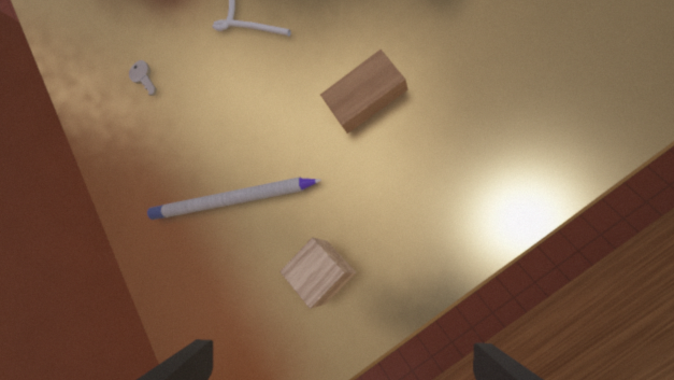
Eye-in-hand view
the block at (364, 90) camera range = 9.0 in
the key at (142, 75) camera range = 12.4 in
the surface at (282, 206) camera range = 9.7 in
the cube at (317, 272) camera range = 7.8 in
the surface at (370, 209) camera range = 8.9 in
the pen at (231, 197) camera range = 9.8 in
